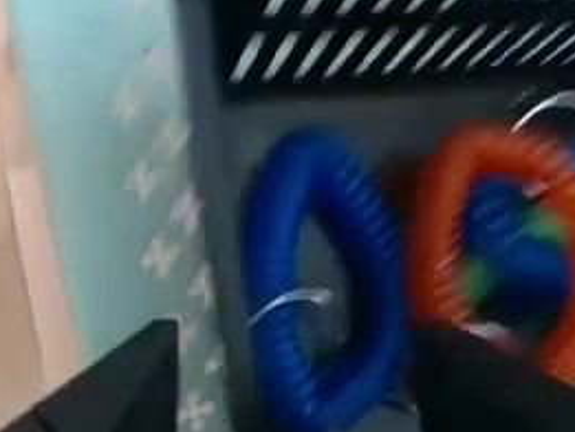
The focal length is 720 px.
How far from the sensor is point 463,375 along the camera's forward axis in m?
0.088

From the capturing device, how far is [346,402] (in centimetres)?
14.9

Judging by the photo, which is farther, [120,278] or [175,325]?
[120,278]

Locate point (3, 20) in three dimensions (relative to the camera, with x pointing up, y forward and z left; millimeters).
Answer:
(79, 285, 116)

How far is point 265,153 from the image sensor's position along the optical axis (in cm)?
15.7

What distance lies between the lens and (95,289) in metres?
0.138

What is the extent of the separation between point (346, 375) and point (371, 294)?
0.061 ft

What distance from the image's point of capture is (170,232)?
0.474 feet

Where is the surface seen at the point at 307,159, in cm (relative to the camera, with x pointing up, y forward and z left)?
(1.2, 15.5, -0.4)

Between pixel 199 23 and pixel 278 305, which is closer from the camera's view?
pixel 199 23

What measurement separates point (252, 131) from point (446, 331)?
7.2 cm

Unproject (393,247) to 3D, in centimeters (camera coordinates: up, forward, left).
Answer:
(-0.7, 16.0, -2.3)

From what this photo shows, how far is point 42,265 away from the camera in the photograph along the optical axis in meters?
0.279

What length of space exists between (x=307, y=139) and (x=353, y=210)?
1.8 cm

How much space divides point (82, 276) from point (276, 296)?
3.9 centimetres

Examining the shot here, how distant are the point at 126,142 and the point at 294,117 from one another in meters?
0.039

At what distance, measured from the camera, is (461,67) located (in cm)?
17.1

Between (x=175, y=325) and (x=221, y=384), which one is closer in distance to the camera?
(x=175, y=325)

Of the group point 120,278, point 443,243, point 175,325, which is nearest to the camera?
point 175,325

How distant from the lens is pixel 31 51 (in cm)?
14.0

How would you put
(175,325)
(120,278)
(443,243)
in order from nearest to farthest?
(175,325)
(120,278)
(443,243)

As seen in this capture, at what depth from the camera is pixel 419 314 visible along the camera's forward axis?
159mm

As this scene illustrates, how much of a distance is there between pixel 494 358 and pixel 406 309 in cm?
7.2
